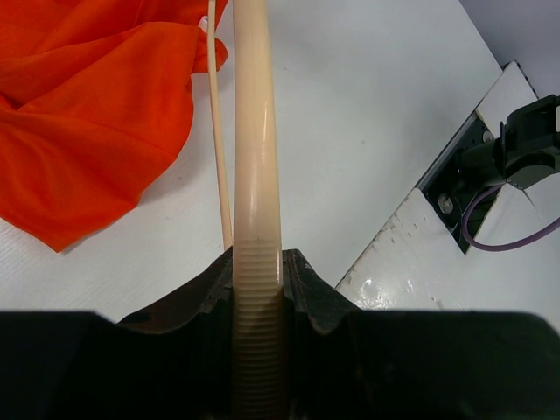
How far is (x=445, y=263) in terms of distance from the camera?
1.513 feet

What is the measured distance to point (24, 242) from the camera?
0.847 ft

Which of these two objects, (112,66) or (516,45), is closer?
(112,66)

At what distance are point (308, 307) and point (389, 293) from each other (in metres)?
0.360

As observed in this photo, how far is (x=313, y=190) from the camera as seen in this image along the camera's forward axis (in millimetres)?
385

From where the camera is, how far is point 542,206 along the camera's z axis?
597 mm

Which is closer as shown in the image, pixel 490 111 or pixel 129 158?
pixel 129 158

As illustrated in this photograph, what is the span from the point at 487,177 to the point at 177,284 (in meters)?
0.422

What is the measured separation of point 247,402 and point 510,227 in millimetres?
596

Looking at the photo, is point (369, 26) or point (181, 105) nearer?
point (181, 105)

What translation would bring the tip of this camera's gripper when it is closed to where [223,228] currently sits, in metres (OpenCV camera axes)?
(-0.045, -0.004, 0.180)

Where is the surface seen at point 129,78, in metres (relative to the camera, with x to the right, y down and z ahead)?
(-0.121, -0.114, 0.282)

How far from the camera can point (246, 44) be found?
113mm

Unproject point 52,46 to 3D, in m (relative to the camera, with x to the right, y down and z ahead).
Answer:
(-0.175, -0.131, 0.263)

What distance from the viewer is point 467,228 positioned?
0.498m

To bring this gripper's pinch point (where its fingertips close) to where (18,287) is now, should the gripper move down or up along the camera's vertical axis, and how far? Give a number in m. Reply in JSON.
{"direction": "down", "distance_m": 0.037}

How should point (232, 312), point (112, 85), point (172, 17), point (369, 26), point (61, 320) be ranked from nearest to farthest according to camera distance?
point (61, 320)
point (232, 312)
point (112, 85)
point (172, 17)
point (369, 26)

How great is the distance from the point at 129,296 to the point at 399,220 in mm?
324

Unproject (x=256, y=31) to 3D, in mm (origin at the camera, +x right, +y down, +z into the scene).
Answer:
(-7, -62, 114)

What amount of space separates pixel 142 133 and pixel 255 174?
19.1cm

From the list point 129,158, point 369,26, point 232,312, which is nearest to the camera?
point 232,312

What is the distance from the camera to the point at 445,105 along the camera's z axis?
0.516 metres

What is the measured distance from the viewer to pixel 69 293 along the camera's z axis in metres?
0.266

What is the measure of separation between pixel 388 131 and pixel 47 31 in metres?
0.383

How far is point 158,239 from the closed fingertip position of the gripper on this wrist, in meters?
0.182

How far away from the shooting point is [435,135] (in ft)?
1.622

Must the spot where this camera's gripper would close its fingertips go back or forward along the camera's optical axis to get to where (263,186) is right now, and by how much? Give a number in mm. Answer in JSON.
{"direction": "back", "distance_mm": 48}
